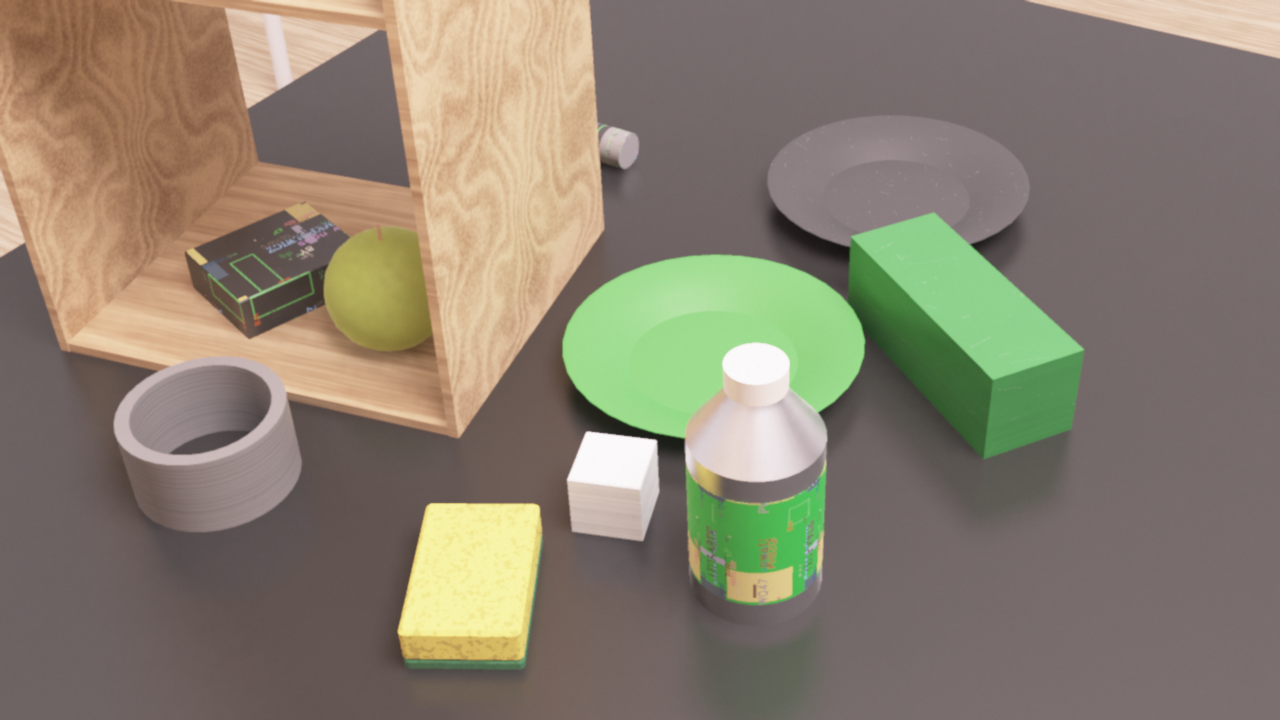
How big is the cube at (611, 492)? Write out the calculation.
Physical size ≈ 5.2 cm
Edge pixels: (606, 535), (619, 436)
Size in the image = √((619 − 606)² + (535 − 436)²) = 100 px
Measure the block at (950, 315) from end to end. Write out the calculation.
Physical size ≈ 16.4 cm
Edge pixels: (872, 230), (1059, 432)
Size in the image = √((1059 − 872)² + (432 − 230)²) = 275 px
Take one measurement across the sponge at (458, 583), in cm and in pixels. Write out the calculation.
Physical size ≈ 6.2 cm
Edge pixels: (411, 577), (534, 595)
Size in the image = √((534 − 411)² + (595 − 577)²) = 124 px
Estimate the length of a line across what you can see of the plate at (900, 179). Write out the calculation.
Physical size ≈ 17.3 cm
Edge pixels: (767, 182), (1027, 178)
Size in the image = √((1027 − 767)² + (182 − 178)²) = 260 px
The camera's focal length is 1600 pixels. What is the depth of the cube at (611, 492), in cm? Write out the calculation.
Depth = focal length × physical size ÷ size in the image = 1600 × 5.2 ÷ 100 = 83.2 cm
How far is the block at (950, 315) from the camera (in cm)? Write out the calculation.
Depth = focal length × physical size ÷ size in the image = 1600 × 16.4 ÷ 275 = 95.4 cm
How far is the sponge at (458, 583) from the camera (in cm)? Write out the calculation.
Depth = focal length × physical size ÷ size in the image = 1600 × 6.2 ÷ 124 = 80.0 cm
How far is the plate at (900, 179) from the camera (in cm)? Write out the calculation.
Depth = focal length × physical size ÷ size in the image = 1600 × 17.3 ÷ 260 = 106.5 cm
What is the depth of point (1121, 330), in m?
0.960
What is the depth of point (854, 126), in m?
1.131
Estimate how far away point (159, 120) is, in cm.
102.9
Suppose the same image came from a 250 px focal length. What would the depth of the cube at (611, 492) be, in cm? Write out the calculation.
Depth = focal length × physical size ÷ size in the image = 250 × 5.2 ÷ 100 = 13.0 cm
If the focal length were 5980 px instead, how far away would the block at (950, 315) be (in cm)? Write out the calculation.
Depth = focal length × physical size ÷ size in the image = 5980 × 16.4 ÷ 275 = 356.6 cm
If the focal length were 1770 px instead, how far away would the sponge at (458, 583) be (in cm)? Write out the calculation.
Depth = focal length × physical size ÷ size in the image = 1770 × 6.2 ÷ 124 = 88.5 cm
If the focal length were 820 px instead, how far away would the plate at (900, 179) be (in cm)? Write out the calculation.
Depth = focal length × physical size ÷ size in the image = 820 × 17.3 ÷ 260 = 54.6 cm
